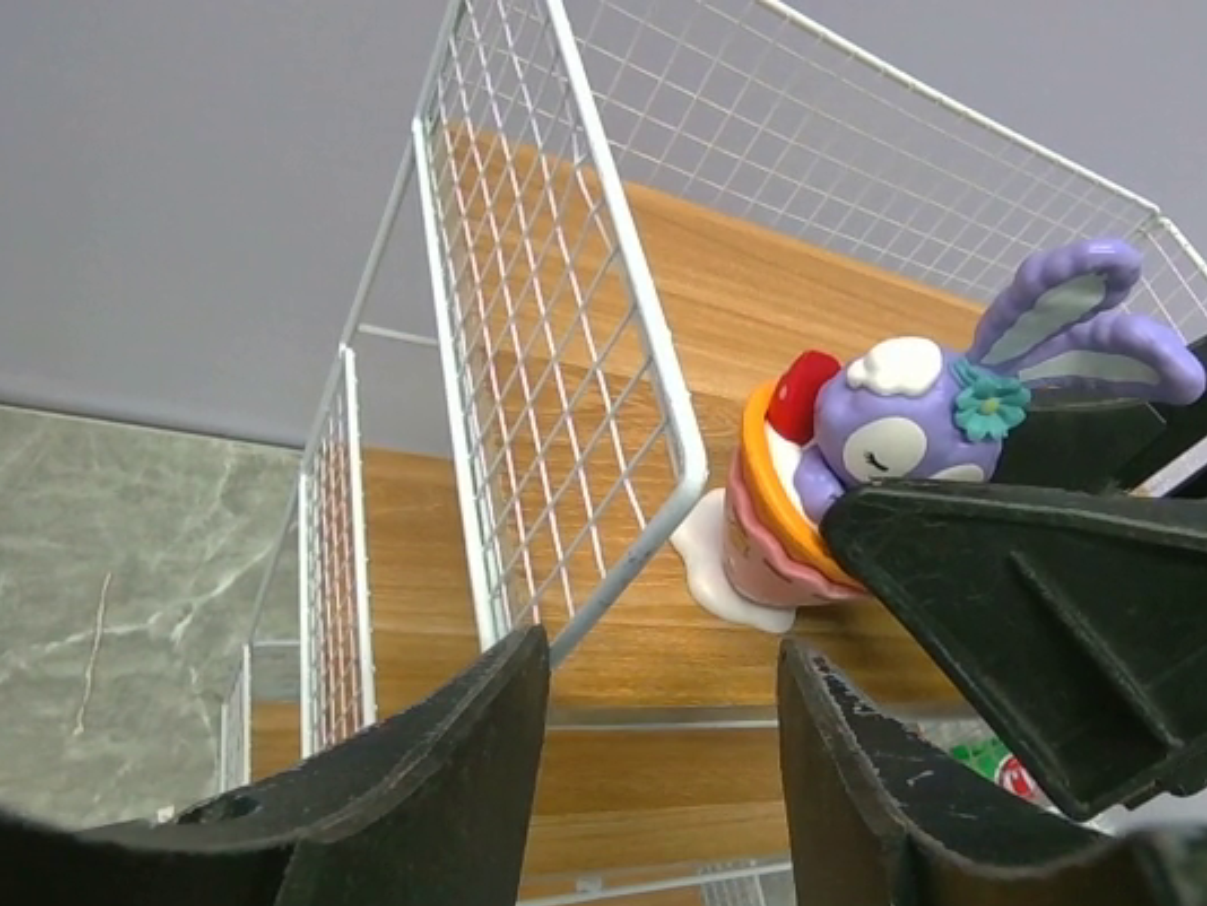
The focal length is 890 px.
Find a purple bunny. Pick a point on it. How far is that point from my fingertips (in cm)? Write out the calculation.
Where the fingertips would meet: pixel (662, 653), depth ≈ 14.9 cm
Purple bunny: pixel (914, 407), depth ≈ 15.3 cm
Ahead = object depth - fingertip depth = 15.3 - 14.9 = 0.4 cm
Right of the fingertips ≈ 4.3 cm
Down from the fingertips ≈ -4.2 cm
Total distance = √(ahead² + right² + down²) = √(0.4² + 4.3² + (-4.2)²) = 6.0 cm
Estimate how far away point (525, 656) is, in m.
0.133
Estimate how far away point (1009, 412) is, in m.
0.154
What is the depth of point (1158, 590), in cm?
16.0
